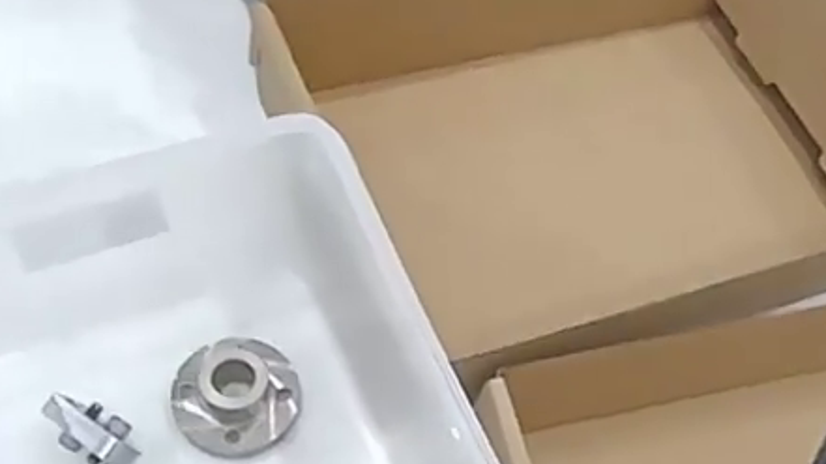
* **the flanged hub width, estimated:** 0.054 metres.
* **the flanged hub depth:** 0.388 metres.
